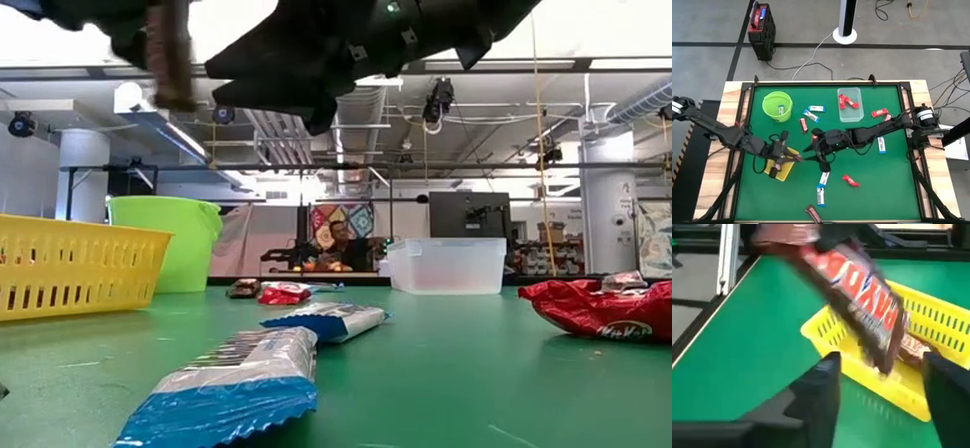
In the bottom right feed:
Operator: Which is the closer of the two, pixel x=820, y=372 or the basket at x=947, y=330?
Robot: Of pixel x=820, y=372 and the basket at x=947, y=330, the one in front from the camera's view is pixel x=820, y=372.
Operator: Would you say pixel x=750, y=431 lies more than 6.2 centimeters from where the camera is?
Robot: No
